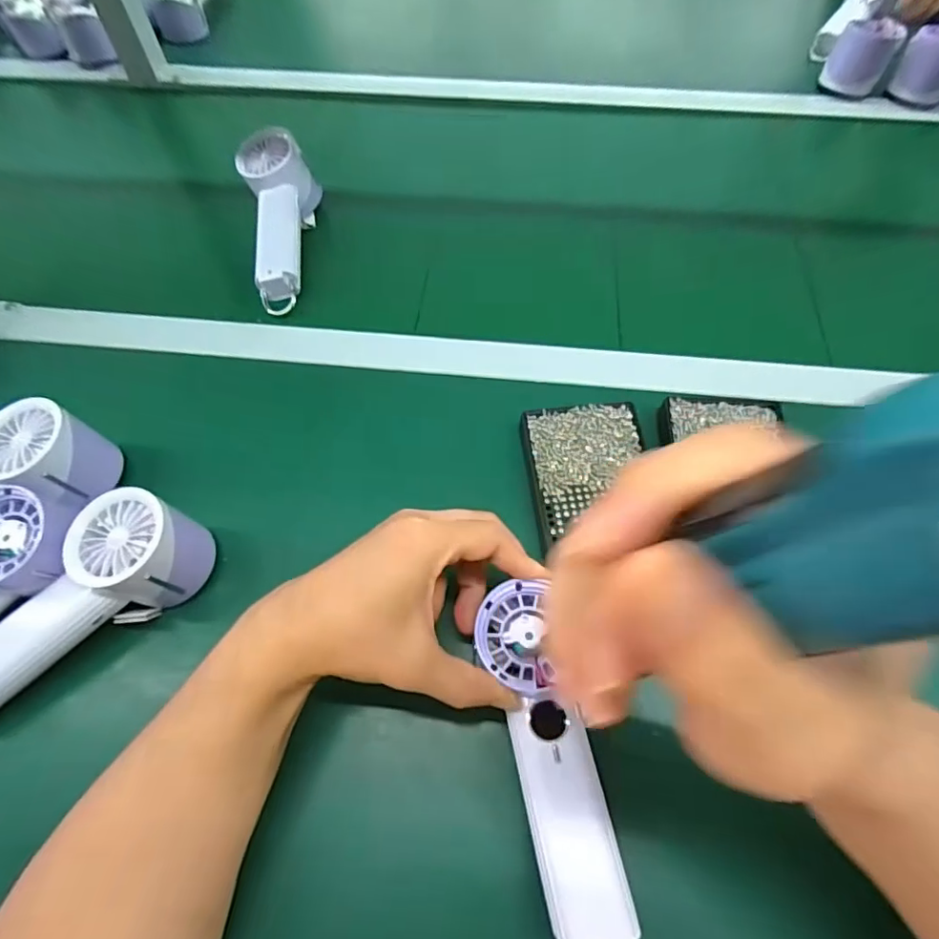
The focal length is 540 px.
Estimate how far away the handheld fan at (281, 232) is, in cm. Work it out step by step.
Edges: (264, 128), (292, 309)
Physical size ~ 18.1 cm
Size in pixels = sqrt((292 - 264)**2 + (309 - 128)**2) = 183 px
Depth = focal length * physical size / size in pixels = 540 * 18.1 / 183 = 53.4 cm
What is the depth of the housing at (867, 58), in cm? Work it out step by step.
Edges: (887, 17), (836, 95)
Physical size ~ 11.4 cm
Size in pixels = sqrt((887 - 836)**2 + (95 - 17)**2) = 93 px
Depth = focal length * physical size / size in pixels = 540 * 11.4 / 93 = 66.2 cm
